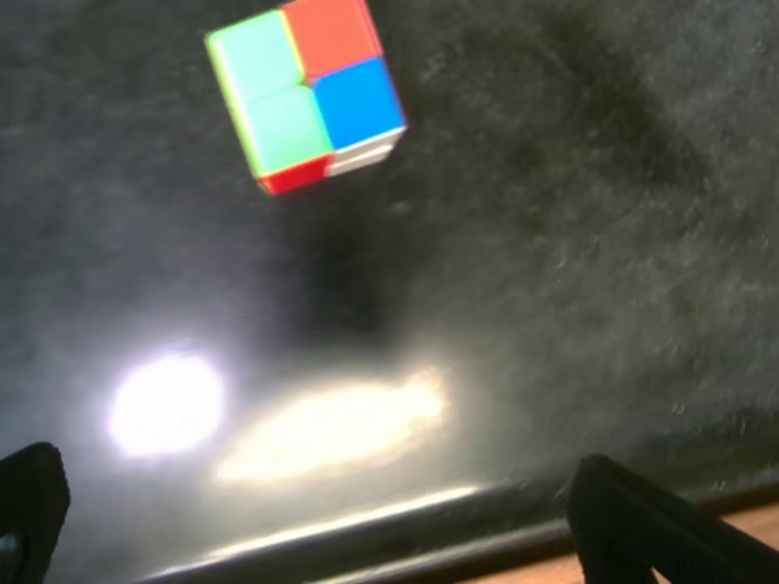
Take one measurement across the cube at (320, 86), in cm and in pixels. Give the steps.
Actual span ≈ 5.2 cm
Edges: (233, 117), (385, 64)
Span in pixels = sqrt((385 - 233)^2 + (117 - 64)^2) = 161 px
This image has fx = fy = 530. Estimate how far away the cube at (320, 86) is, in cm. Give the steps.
Distance = focal length * actual span / span in pixels = 530 * 5.2 / 161 = 17.1 cm
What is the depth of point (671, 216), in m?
0.222
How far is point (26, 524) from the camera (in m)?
0.083
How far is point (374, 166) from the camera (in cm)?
22.2
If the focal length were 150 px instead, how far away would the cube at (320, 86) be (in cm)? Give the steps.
Distance = focal length * actual span / span in pixels = 150 * 5.2 / 161 = 4.8 cm
